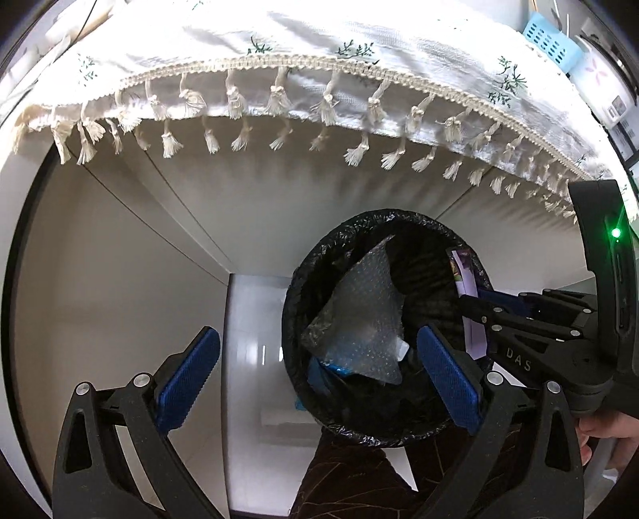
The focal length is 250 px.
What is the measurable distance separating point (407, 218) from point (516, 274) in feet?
2.132

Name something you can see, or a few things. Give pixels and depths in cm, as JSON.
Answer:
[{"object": "fringed white tablecloth", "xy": [320, 72], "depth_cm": 10.9}]

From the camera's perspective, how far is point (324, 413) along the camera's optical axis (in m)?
0.214

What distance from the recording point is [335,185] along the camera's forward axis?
284 mm

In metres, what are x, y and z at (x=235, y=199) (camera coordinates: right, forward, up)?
(-0.114, 0.321, 0.088)

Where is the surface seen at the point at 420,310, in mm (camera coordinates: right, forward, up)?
(186, 410, -85)

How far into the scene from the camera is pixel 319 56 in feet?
0.322

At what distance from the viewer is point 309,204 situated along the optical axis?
33.3 centimetres

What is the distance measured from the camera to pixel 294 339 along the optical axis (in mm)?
237

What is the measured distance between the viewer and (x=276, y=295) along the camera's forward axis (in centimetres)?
84.3

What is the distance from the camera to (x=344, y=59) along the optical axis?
3.93 inches

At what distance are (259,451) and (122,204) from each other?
2.940ft

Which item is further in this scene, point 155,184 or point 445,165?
point 155,184

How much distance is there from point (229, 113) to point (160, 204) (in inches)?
10.86

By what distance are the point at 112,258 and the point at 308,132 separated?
26.9 centimetres

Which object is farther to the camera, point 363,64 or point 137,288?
point 137,288

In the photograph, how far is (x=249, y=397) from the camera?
743mm

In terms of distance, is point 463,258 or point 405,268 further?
point 405,268
